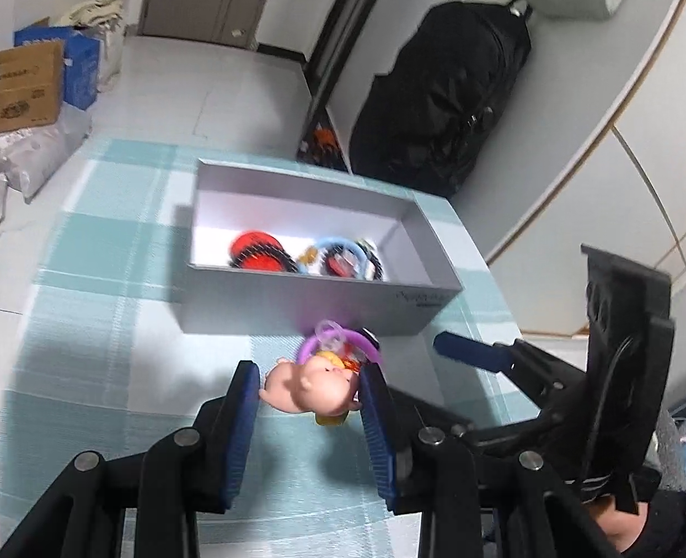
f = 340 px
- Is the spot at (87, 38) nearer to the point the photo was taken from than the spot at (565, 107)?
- nope
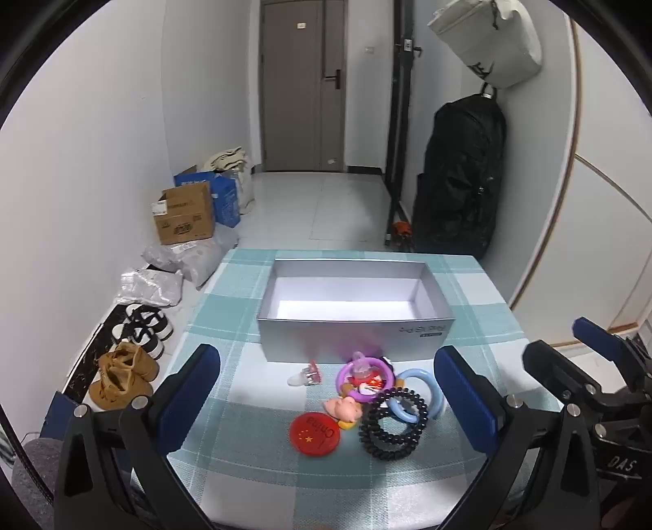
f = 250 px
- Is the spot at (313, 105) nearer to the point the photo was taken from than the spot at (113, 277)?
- nope
